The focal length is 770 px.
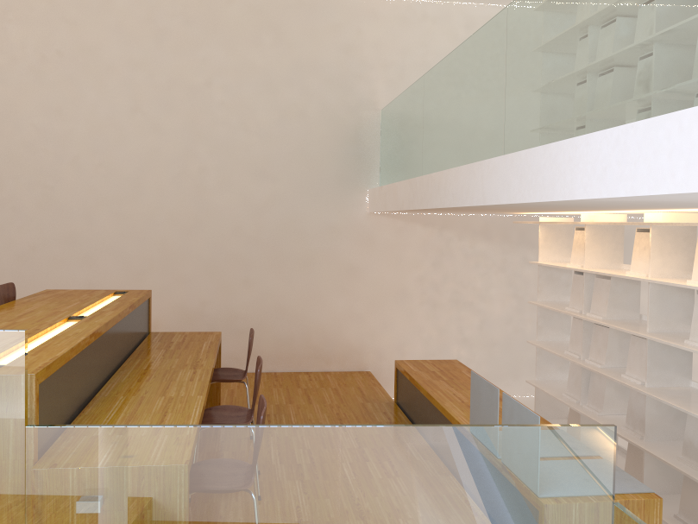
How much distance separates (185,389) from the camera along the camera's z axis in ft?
12.6

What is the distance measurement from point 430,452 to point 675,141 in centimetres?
128

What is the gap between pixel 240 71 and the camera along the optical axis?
719 centimetres

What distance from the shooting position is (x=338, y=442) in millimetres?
2605

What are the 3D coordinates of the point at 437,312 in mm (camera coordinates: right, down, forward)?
(870, 494, 7555)

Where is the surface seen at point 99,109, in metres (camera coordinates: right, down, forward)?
(-2.29, -1.40, 7.04)

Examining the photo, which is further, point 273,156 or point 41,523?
point 273,156

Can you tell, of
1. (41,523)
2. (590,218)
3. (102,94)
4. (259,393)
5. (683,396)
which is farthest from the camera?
(102,94)

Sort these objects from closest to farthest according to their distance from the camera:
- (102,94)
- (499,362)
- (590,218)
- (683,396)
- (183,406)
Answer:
(183,406)
(683,396)
(590,218)
(102,94)
(499,362)

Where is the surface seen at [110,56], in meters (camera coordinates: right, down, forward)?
(-2.19, -1.88, 7.03)

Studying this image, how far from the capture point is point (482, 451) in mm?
2632

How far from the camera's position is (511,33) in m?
3.69

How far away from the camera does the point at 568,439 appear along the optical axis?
8.68 feet

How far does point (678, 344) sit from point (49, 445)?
3.17 meters

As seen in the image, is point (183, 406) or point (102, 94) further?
point (102, 94)

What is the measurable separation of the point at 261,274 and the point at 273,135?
132 cm

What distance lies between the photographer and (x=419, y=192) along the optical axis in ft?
16.9

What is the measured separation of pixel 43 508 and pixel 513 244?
5.80m

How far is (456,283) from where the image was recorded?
757 centimetres

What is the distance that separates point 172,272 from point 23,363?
15.5 feet

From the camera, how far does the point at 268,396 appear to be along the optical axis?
6.35 m

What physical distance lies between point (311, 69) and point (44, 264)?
3064 millimetres
